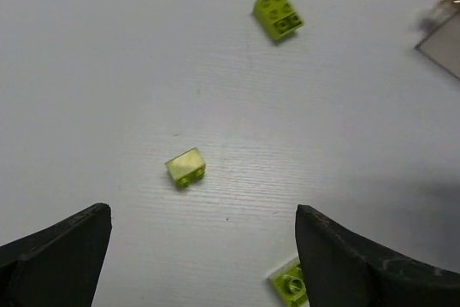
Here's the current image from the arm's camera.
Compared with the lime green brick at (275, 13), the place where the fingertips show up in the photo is lower.
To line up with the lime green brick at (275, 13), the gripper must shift right.
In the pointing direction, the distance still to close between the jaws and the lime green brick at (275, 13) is 10.5 inches.
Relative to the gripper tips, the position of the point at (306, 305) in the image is lower.
